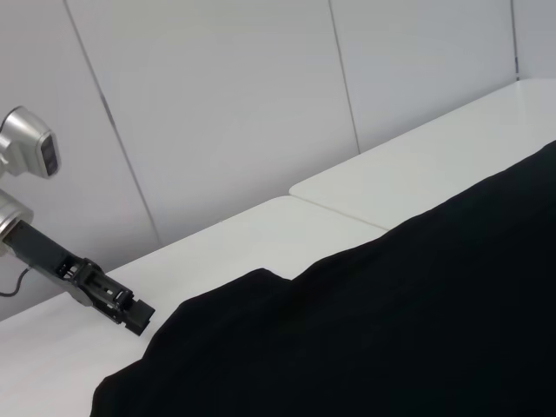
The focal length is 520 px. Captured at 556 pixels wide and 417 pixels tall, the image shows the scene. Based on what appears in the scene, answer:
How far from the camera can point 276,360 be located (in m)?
0.451

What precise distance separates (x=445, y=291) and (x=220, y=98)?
1.592ft

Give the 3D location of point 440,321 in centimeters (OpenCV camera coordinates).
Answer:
(13.2, 9.4, 44.3)

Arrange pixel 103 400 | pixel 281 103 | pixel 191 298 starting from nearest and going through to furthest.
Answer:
pixel 103 400 < pixel 191 298 < pixel 281 103

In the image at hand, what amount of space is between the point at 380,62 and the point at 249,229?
0.393 meters

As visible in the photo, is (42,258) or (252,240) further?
(252,240)

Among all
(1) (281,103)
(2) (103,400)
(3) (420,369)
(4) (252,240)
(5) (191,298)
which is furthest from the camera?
(1) (281,103)

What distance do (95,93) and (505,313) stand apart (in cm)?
59.9

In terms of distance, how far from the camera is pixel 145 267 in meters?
0.719

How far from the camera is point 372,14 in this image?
0.879 metres

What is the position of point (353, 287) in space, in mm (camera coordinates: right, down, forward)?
(69, 78, 522)

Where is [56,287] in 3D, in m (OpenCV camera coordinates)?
(-0.328, 0.113, 0.767)

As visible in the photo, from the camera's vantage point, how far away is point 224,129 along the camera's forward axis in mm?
834

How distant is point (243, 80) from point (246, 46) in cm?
5.0

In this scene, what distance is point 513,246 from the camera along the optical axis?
0.518 m

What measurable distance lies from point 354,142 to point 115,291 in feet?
1.759

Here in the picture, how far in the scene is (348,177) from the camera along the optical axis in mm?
824

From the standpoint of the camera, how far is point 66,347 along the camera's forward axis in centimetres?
58.1

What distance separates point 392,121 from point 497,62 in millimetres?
242

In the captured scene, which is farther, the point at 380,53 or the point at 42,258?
the point at 380,53

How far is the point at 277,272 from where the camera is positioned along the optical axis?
604mm

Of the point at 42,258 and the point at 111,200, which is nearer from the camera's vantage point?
the point at 42,258

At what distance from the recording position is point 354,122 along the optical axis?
0.927 meters
